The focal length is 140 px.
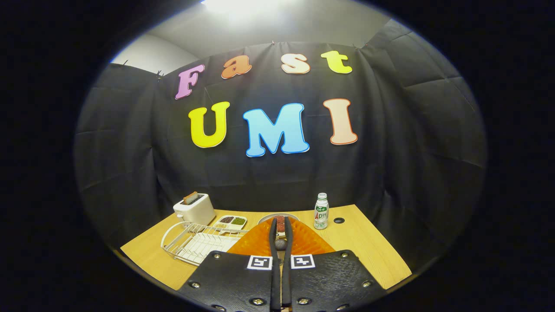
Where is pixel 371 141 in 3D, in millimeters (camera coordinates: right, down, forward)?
(526, -137, 700)

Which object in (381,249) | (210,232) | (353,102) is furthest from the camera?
(353,102)

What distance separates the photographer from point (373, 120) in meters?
0.678

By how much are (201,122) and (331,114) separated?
772 millimetres

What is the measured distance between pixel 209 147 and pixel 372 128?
0.981 m

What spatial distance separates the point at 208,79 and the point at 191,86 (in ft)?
0.485

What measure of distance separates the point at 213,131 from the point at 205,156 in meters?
0.182

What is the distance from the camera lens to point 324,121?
71.1cm

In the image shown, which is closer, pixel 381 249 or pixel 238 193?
pixel 381 249

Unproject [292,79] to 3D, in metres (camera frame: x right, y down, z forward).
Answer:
(0.065, -0.548, 0.700)

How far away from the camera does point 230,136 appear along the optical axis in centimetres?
76.2

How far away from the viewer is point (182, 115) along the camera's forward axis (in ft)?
2.496

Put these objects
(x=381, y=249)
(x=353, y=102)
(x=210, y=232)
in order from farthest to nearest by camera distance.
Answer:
(x=353, y=102) > (x=210, y=232) > (x=381, y=249)

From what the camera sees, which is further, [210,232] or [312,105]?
[312,105]

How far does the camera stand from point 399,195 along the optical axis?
58.0cm

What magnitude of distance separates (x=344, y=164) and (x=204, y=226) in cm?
81.0

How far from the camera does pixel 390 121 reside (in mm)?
622

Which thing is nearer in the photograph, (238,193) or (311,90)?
(311,90)

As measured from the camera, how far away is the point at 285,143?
739 millimetres

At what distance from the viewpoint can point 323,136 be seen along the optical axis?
2.361ft

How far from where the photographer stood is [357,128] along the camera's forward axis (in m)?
0.699

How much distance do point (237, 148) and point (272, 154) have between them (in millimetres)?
201

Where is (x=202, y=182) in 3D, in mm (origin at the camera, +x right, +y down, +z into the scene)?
(-508, 152, 807)
